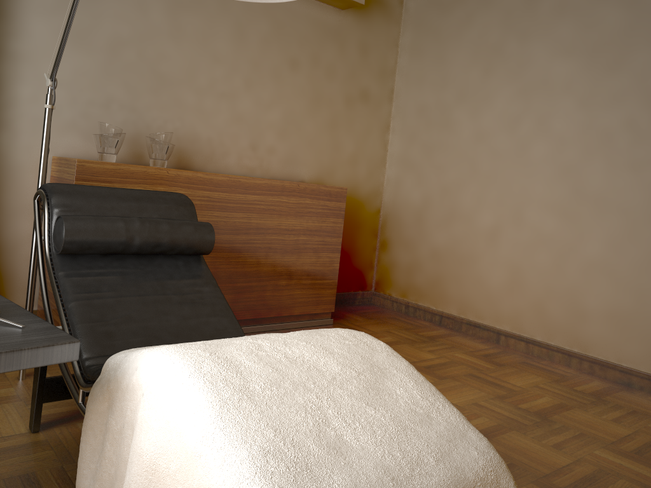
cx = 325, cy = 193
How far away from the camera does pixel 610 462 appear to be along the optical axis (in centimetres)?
205

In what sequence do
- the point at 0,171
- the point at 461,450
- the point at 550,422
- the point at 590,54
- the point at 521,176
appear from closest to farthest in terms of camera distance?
the point at 461,450
the point at 550,422
the point at 0,171
the point at 590,54
the point at 521,176

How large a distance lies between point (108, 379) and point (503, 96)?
10.2 feet

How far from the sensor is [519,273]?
353 cm

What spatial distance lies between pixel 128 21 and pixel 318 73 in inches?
53.5

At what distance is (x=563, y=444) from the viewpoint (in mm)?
2158

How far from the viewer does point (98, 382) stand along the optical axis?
1375 millimetres

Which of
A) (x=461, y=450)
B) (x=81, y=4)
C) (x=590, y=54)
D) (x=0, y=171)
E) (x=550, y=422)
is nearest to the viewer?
(x=461, y=450)

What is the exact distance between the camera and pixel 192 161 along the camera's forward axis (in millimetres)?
3403

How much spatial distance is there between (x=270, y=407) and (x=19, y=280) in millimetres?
2291

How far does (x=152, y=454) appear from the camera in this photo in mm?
1074

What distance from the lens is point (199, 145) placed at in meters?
3.42

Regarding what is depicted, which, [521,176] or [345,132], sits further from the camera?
[345,132]

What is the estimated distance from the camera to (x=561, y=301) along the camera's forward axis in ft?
10.9

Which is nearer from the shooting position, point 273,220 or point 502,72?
point 273,220

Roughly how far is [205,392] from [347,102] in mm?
3294

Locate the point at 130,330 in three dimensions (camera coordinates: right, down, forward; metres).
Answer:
(-0.61, 0.43, 1.76)

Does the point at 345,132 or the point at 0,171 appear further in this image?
the point at 345,132

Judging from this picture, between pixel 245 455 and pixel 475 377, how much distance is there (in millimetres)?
2180

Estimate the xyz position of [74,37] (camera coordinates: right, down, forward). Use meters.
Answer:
(-1.31, -0.81, 2.92)

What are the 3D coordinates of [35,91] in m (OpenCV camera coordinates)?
(-1.46, -0.51, 2.83)

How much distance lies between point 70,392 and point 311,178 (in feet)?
8.41

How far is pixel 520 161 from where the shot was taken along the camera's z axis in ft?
11.7
